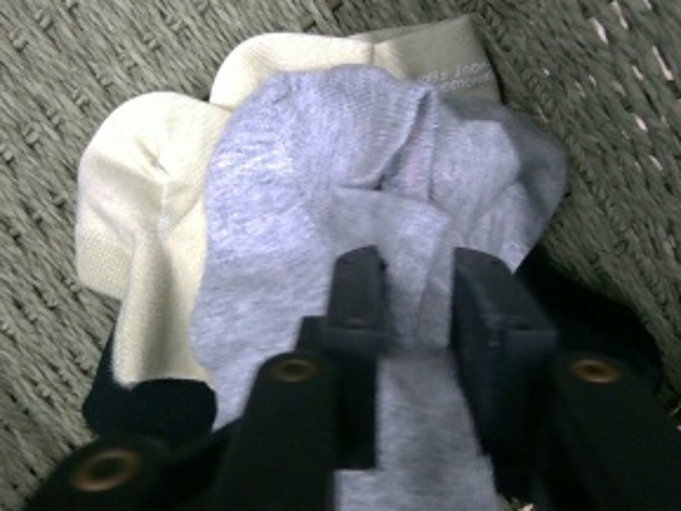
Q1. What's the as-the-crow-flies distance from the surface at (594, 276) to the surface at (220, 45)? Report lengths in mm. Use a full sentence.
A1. The distance from the surface at (594, 276) to the surface at (220, 45) is 154 mm.

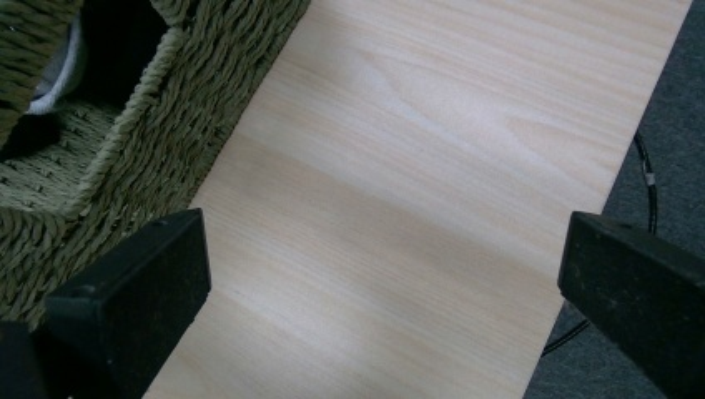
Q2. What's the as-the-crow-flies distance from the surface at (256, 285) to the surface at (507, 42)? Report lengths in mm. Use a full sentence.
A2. The distance from the surface at (256, 285) to the surface at (507, 42) is 184 mm.

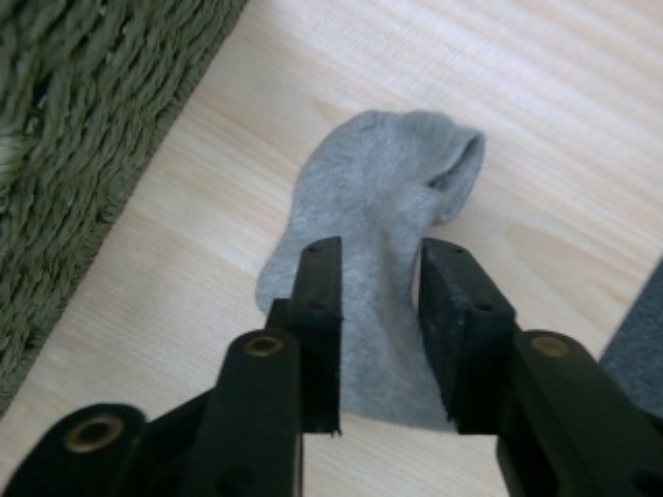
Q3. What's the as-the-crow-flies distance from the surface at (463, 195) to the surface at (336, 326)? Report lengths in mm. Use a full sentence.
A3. The distance from the surface at (463, 195) to the surface at (336, 326) is 93 mm.

